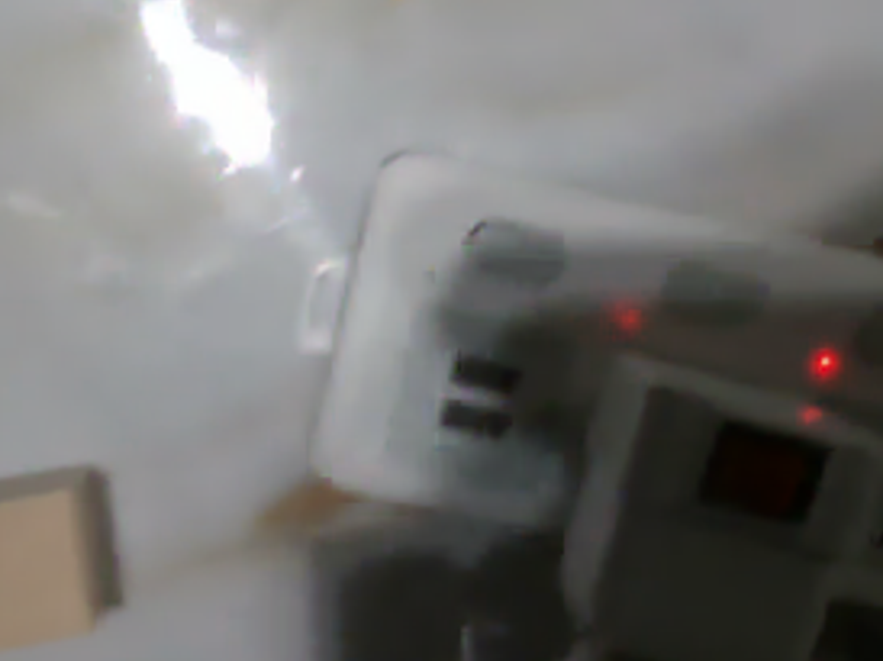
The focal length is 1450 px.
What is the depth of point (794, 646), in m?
0.243
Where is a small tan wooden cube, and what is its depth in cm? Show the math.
Location: (17, 530)
Opposite edges: (11, 480), (34, 643)
Span in pixels = sqrt((34 - 11)^2 + (643 - 480)^2) = 165 px
Physical span: about 3.3 cm
Distance = focal length * physical span / span in pixels = 1450 * 3.3 / 165 = 29.0 cm
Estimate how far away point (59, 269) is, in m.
0.319
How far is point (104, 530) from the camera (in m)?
0.325
